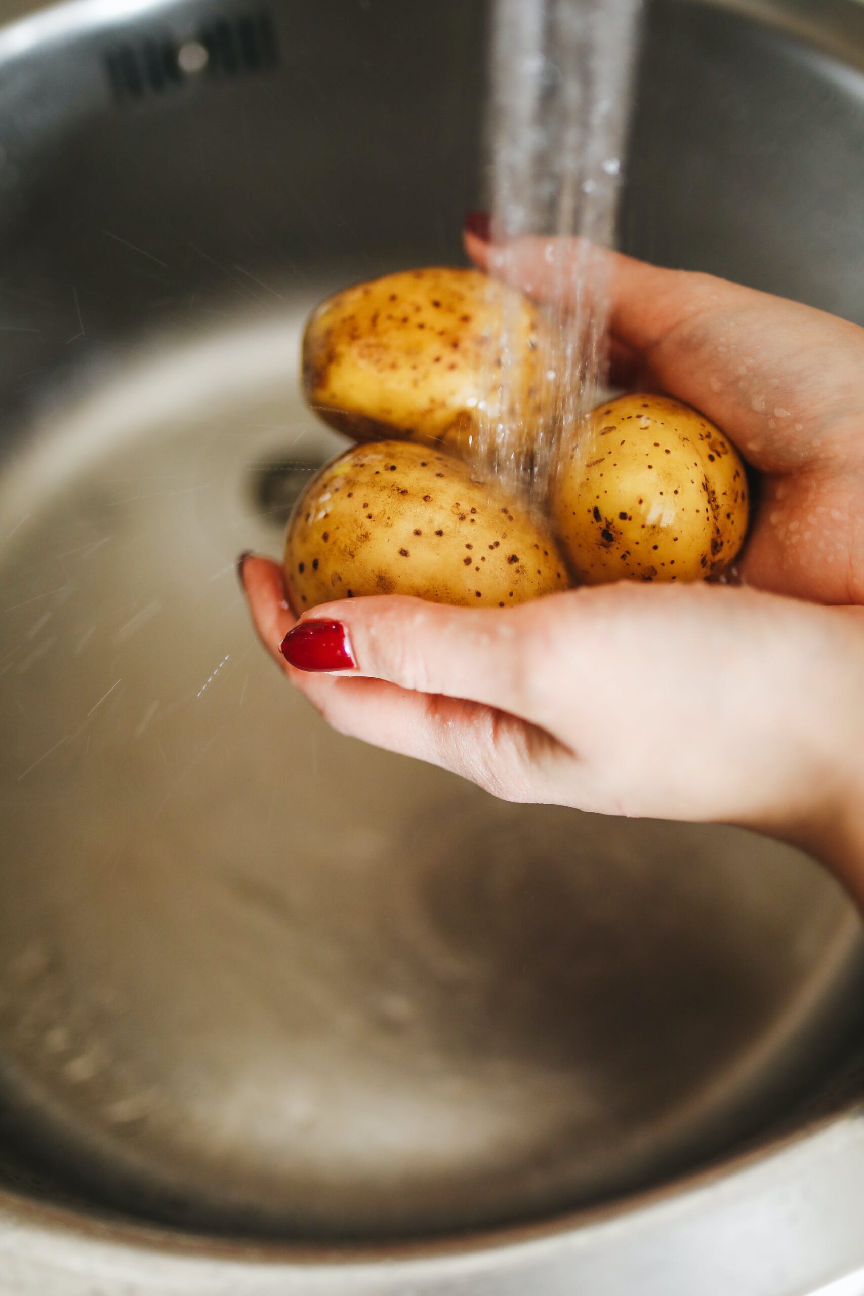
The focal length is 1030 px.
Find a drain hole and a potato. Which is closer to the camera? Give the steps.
Drain hole: at (193, 56), depth ≈ 39.5 cm
Potato: at (415, 534), depth ≈ 25.4 cm
Comparison: 25.4 < 39.5
Closer to the camera: potato
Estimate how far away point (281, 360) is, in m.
0.47
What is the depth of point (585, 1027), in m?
0.32
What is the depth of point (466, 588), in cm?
25.2
